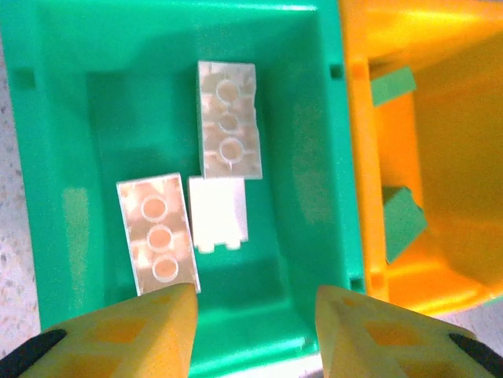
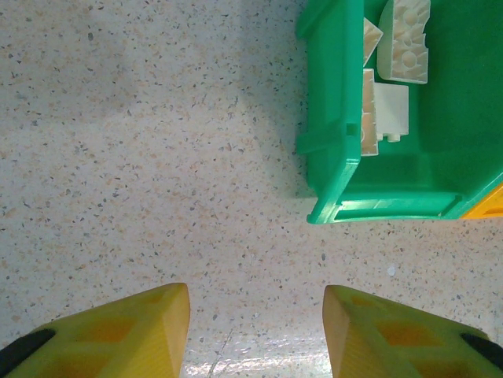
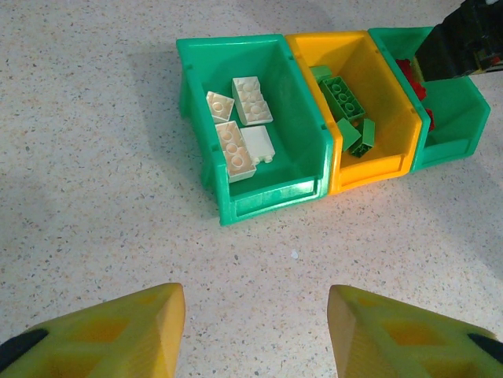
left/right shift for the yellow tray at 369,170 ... 13 cm to the right.
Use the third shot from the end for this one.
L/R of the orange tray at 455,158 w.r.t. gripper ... Right.
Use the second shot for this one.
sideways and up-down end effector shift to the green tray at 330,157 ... 4 cm to the right, 1 cm up.
